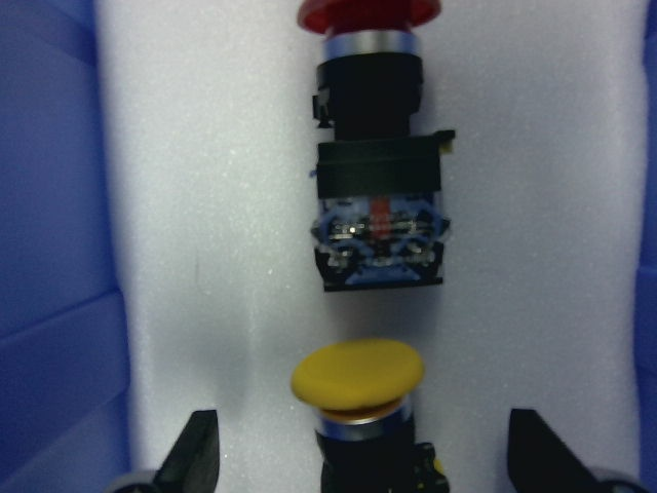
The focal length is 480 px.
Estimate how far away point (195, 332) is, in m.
0.16
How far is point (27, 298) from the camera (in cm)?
11.6
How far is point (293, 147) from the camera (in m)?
0.15
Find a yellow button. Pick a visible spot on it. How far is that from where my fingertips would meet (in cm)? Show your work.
Where the fingertips would meet: at (368, 419), depth ~ 16.0 cm
Yellow button: at (361, 374), depth ~ 13.4 cm
Forward = object depth - fingertip depth = 13.4 - 16.0 = -2.6 cm
Right of the fingertips ~ -0.4 cm
Down from the fingertips ~ -2.2 cm
Straight-line distance = sqrt(forward**2 + right**2 + down**2) = sqrt((-2.6)**2 + (-0.4)**2 + (-2.2)**2) = 3.4 cm
